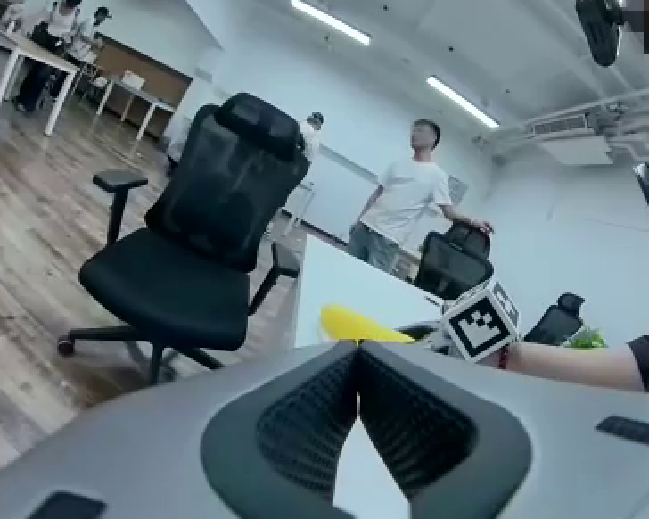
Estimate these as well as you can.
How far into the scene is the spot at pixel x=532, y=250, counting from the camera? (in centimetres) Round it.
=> Around 308 cm
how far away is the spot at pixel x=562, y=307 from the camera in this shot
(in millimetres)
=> Around 2098 mm
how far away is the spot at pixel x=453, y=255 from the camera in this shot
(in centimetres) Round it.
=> Around 162 cm
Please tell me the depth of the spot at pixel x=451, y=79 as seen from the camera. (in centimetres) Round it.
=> Around 310 cm
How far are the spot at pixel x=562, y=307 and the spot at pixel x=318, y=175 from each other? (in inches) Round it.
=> Around 161 in
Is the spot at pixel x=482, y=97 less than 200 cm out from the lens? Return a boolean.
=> False
